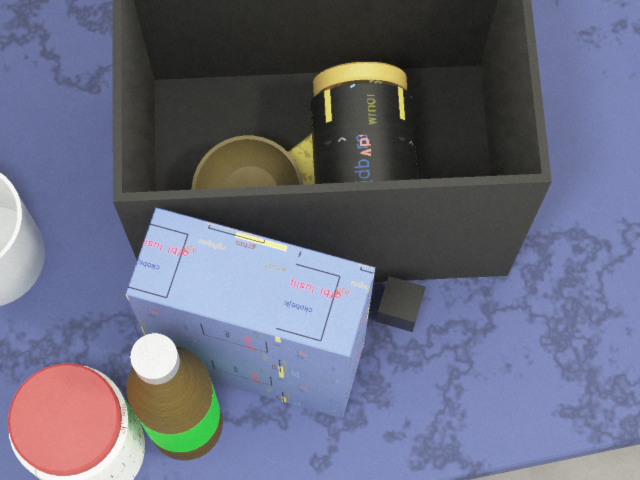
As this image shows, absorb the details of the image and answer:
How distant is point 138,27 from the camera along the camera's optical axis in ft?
3.522

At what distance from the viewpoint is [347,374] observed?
940 millimetres

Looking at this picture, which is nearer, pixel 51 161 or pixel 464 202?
pixel 464 202

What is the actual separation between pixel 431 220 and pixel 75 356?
12.85 inches

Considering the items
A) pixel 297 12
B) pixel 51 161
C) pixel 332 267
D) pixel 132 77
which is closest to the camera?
pixel 332 267

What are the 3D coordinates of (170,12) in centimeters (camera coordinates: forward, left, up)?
(106.9, 11.9, 18.1)

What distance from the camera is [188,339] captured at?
97.9 centimetres

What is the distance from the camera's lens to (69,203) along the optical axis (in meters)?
1.149

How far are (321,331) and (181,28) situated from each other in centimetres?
32.7

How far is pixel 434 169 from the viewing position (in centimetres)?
115.8

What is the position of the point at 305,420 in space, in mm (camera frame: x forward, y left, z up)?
(1091, 12, -146)

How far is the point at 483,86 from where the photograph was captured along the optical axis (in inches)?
46.30

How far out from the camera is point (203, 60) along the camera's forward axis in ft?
3.780

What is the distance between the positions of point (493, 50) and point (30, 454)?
49.1cm

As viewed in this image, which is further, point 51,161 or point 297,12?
point 51,161

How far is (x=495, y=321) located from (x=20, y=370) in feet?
1.290

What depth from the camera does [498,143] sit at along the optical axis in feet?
3.633
